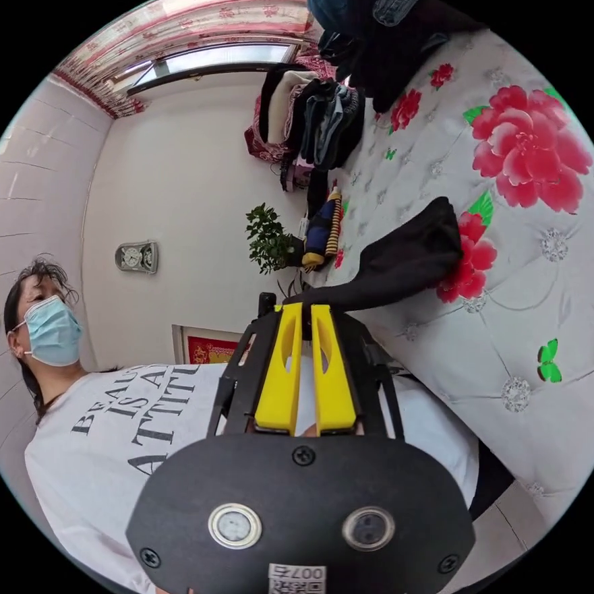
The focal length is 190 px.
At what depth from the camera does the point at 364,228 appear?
51.2cm

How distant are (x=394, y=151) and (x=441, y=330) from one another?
0.44 m

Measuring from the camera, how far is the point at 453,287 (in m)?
0.20

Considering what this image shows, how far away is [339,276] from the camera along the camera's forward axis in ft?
2.16

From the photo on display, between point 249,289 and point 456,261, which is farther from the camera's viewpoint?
point 249,289

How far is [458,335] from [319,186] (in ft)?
3.63

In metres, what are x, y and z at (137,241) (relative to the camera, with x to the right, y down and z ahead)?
(-1.557, -0.567, 1.413)

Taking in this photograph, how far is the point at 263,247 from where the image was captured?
116.7cm

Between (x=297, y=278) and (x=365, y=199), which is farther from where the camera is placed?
(x=297, y=278)

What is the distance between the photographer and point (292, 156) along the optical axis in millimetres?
1136

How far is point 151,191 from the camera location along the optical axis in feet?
4.37

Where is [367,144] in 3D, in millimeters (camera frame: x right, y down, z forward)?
(244, -532, 510)

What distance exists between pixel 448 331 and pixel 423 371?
0.08 m

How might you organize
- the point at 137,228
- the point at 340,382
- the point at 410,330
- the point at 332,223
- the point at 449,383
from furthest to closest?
the point at 137,228 > the point at 332,223 > the point at 410,330 > the point at 449,383 > the point at 340,382

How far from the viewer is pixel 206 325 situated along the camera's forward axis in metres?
1.67

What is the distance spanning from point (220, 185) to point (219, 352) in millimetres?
1698

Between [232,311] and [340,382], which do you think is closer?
[340,382]

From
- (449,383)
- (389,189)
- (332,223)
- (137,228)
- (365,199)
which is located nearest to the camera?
(449,383)

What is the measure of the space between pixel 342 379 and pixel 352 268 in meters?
0.53

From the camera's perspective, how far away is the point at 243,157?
4.537 feet

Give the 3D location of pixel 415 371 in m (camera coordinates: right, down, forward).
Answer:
(0.192, 0.116, 0.253)

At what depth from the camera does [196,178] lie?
1.38m

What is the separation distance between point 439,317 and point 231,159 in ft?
6.16
